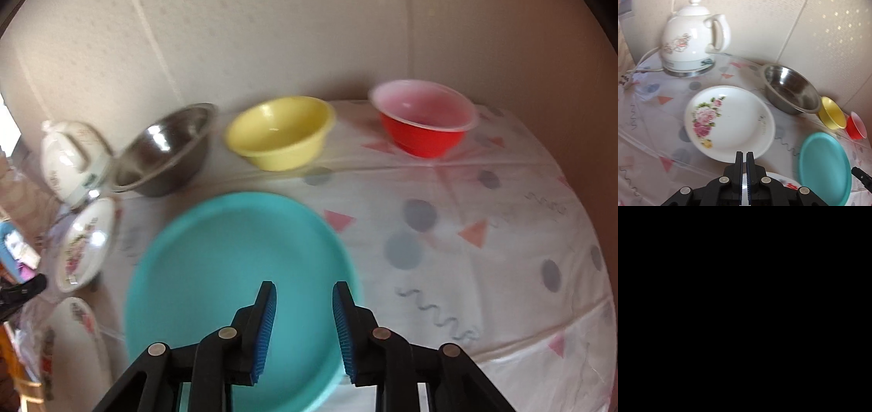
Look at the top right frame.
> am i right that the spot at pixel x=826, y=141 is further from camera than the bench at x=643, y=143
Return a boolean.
True
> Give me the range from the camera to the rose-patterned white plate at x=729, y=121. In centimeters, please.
Estimated at 22.4 cm.
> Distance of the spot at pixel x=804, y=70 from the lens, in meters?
Estimated at 0.397 m.
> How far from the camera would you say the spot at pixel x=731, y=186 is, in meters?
The camera is 0.069 m from the spot at pixel x=731, y=186.
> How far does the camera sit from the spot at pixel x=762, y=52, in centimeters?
38.4 cm.
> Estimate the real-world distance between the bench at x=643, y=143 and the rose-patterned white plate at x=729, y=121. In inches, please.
The distance is about 6.4 in.
